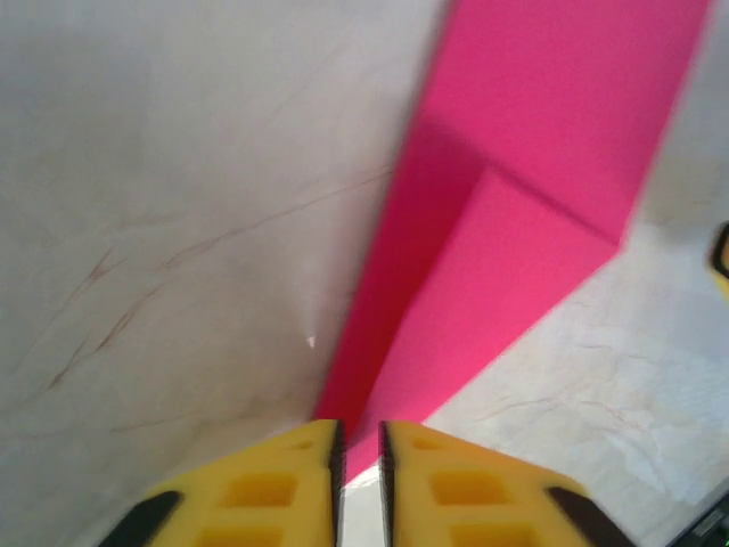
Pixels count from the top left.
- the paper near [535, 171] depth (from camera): 122 millimeters.
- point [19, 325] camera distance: 66 millimeters.
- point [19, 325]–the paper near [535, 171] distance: 119 millimeters.
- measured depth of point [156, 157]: 70 millimeters.
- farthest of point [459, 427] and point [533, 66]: Point [459, 427].
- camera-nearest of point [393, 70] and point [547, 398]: Point [393, 70].
